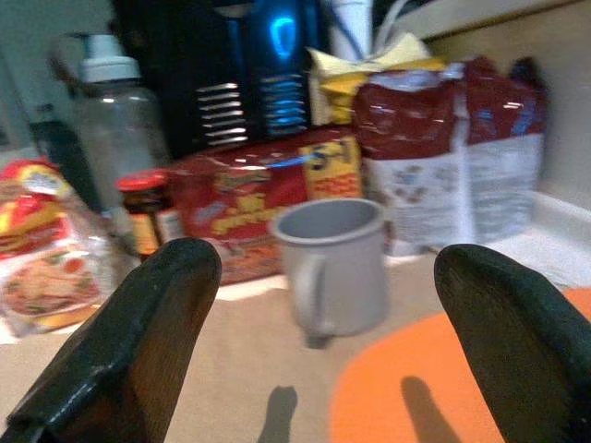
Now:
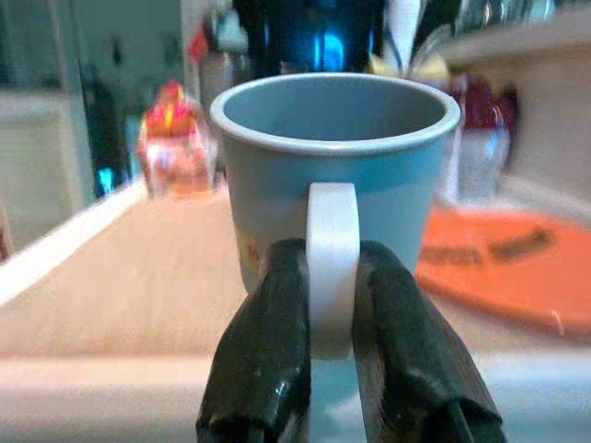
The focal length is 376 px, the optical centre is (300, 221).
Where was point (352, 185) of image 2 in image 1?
moved
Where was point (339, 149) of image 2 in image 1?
moved
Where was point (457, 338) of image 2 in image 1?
on the gripper
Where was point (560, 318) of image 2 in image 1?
out of view
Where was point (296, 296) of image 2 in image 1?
on the gripper
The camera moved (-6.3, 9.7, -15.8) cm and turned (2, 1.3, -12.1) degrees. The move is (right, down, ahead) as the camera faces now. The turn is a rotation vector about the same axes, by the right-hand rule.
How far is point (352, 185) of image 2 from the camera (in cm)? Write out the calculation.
In image 1: it moved, so can't triangulate
Estimated depth ~ 10.1 cm
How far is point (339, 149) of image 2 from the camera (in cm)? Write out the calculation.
In image 1: it moved, so can't triangulate
Estimated depth ~ 9.7 cm
